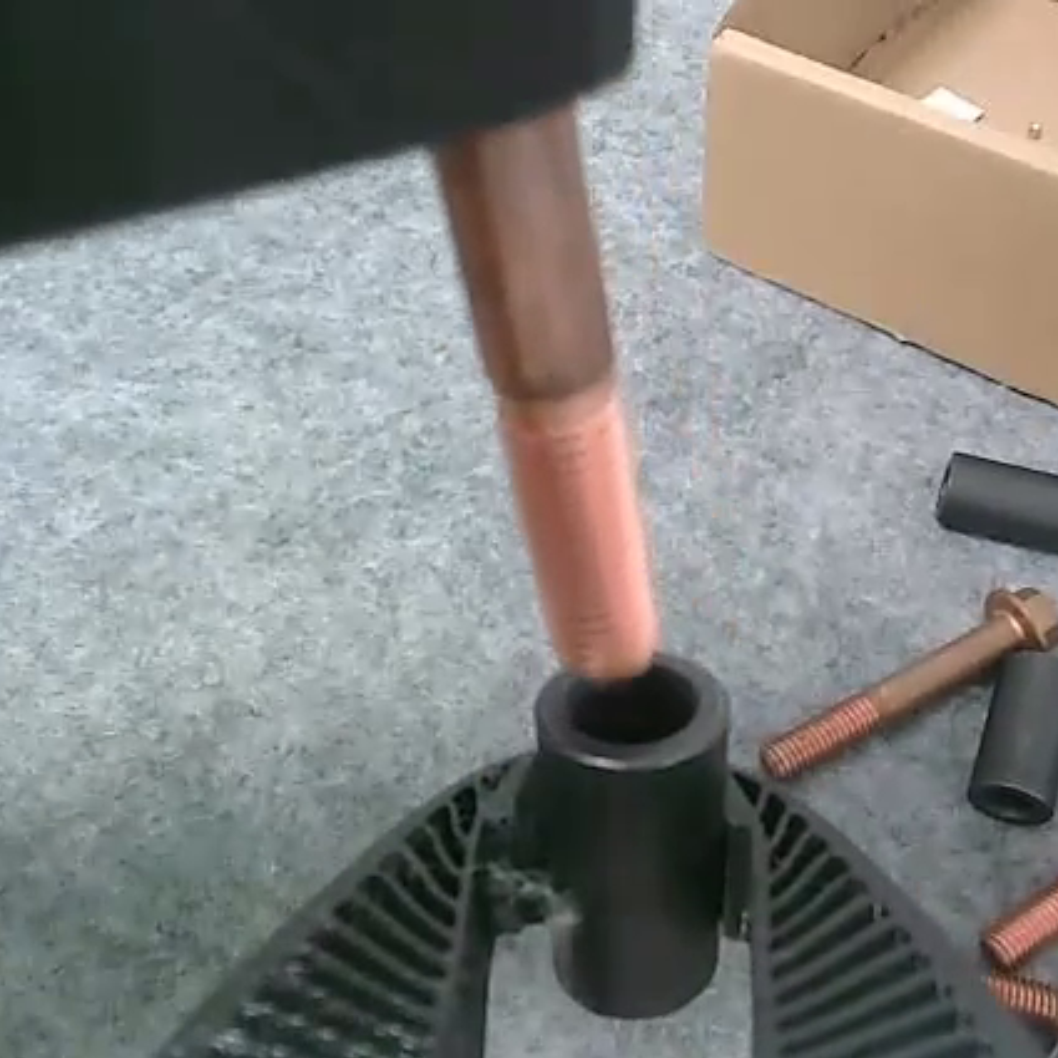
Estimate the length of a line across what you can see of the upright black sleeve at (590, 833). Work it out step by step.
Real size ≈ 2.2 cm
Endpoints: (511, 829), (727, 842)
Size in pixels = sqrt((727 - 511)^2 + (842 - 829)^2) = 216 px
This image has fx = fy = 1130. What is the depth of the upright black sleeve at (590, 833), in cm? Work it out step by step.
Distance = focal length * real size / size in pixels = 1130 * 2.2 / 216 = 11.5 cm
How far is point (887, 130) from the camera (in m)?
0.26
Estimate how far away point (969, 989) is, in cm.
9.0
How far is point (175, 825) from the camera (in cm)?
23.8
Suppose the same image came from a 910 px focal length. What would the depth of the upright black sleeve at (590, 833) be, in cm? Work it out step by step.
Distance = focal length * real size / size in pixels = 910 * 2.2 / 216 = 9.3 cm
